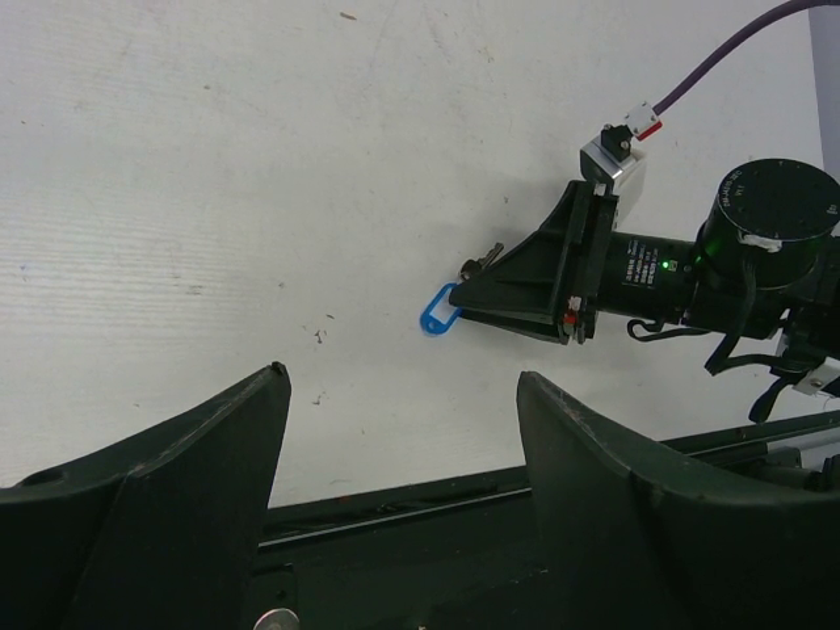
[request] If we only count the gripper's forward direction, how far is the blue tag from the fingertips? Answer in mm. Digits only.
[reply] 168
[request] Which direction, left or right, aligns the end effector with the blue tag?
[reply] right
